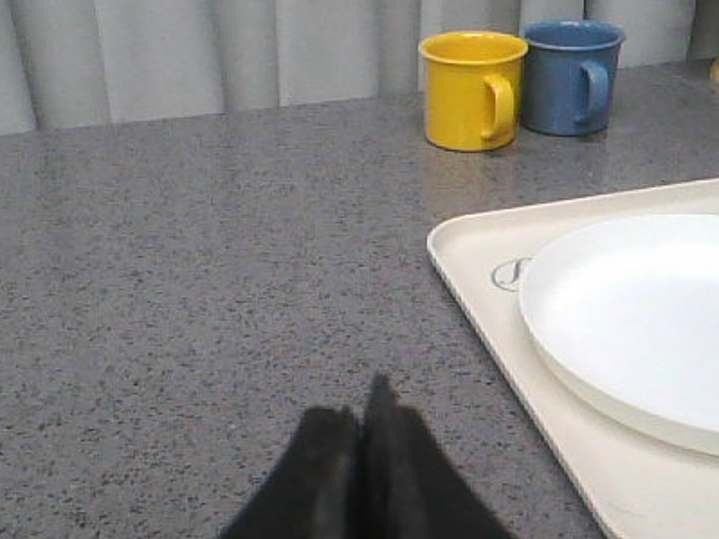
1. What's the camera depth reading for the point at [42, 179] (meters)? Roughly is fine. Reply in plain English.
About 0.62 metres from the camera.
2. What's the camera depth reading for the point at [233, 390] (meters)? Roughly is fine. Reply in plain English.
About 0.40 metres from the camera.
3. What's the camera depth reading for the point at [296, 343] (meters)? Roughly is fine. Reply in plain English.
About 0.43 metres from the camera.
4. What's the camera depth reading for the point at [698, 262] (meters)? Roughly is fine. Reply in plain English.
About 0.47 metres from the camera.
